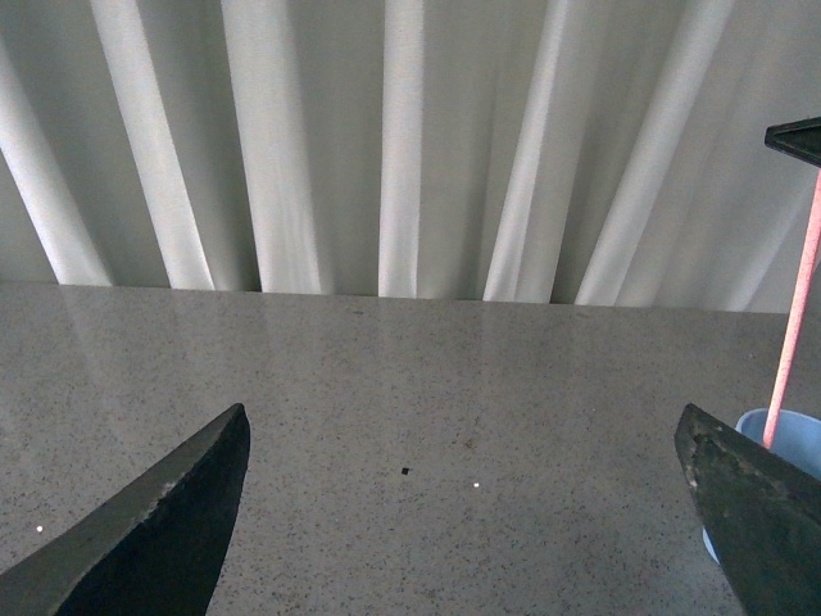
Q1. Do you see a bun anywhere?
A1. No

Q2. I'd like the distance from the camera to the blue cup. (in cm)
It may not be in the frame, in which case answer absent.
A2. Approximately 34.6 cm

